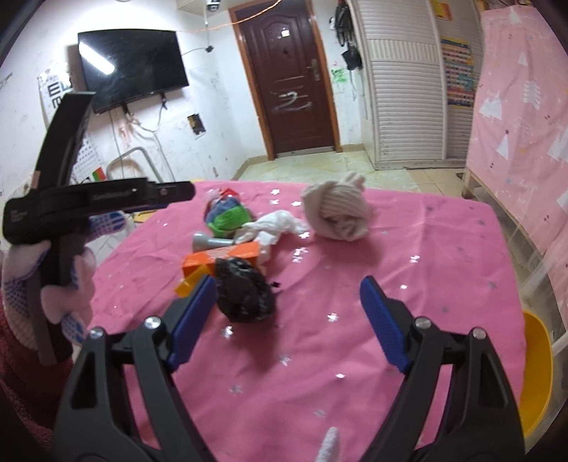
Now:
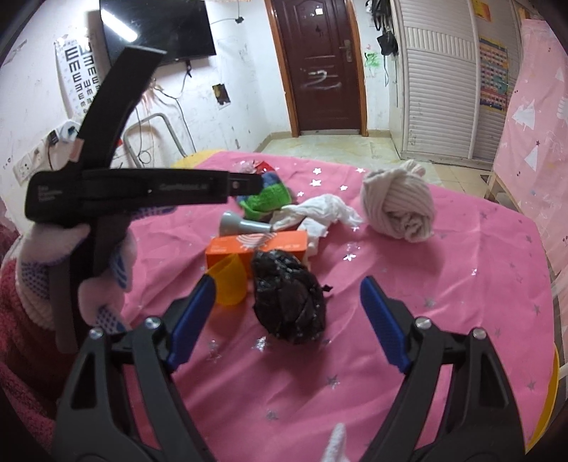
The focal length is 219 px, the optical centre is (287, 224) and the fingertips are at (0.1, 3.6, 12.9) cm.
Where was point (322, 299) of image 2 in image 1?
[270, 291]
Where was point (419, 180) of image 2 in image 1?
[349, 187]
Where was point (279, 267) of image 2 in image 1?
[231, 267]
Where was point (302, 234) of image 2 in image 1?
[256, 244]
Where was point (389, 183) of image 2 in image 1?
[321, 194]
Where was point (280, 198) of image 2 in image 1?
[241, 218]
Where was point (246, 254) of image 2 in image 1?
[212, 263]
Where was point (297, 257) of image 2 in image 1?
[249, 260]
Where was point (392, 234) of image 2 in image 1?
[333, 236]
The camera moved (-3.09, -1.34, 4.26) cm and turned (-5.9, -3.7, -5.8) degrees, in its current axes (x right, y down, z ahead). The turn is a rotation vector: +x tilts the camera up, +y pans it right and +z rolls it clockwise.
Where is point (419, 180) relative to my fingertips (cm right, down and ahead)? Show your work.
Match in image 1: (349, 187)
Lens distortion: too large to triangulate
Depth ≈ 15.3 cm
Right of the camera ≈ 10.8 cm
Down from the camera ≈ -3.5 cm
Offset = (right, down, depth) - fingertips = (10.8, -3.5, 15.3) - (0.1, 3.6, 12.9) = (10.7, -7.1, 2.4) cm
Is that point where the fingertips would close? no
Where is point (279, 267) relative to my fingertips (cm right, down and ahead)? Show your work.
Match in image 1: (231, 267)
Lens distortion: too large to triangulate
Depth ≈ 13.5 cm
Right of the camera = (x - centre x) × depth / focal length = (279 - 287) × 13.5 / 219 = -0.5 cm
Down from the camera = (y - centre y) × depth / focal length = (267 - 224) × 13.5 / 219 = 2.7 cm
Offset = (right, down, depth) - fingertips = (-0.5, 2.7, 13.5) - (0.1, 3.6, 12.9) = (-0.6, -0.9, 0.6) cm
Is that point where the fingertips would close? maybe
